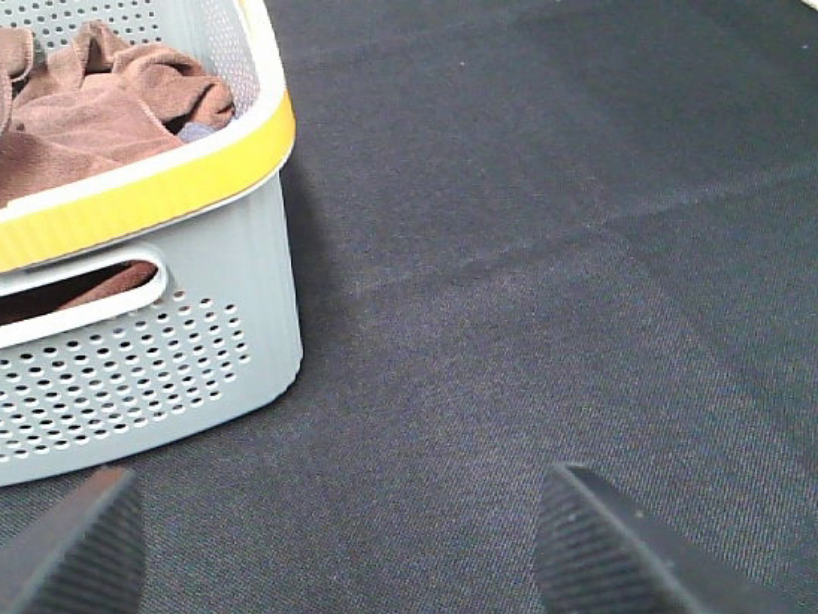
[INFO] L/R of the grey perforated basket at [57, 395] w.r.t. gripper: left
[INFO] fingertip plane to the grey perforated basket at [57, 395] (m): 0.221
